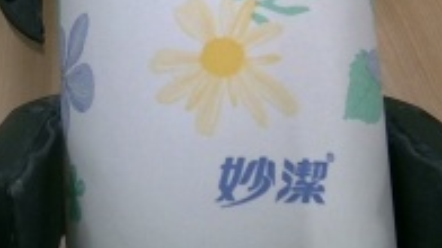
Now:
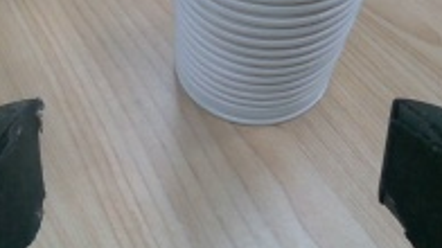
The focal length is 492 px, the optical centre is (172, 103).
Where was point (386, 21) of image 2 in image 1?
out of view
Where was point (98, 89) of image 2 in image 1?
out of view
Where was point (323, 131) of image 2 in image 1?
out of view
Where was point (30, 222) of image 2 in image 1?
on the gripper
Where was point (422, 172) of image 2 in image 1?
on the gripper
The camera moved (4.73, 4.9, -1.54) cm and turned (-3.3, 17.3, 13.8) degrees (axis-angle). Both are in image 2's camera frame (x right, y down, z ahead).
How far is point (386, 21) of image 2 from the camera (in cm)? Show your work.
In image 1: out of view, so can't triangulate
Depth ≈ 24.4 cm
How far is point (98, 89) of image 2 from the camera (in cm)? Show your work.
In image 1: out of view, so can't triangulate
Depth ≈ 22.8 cm
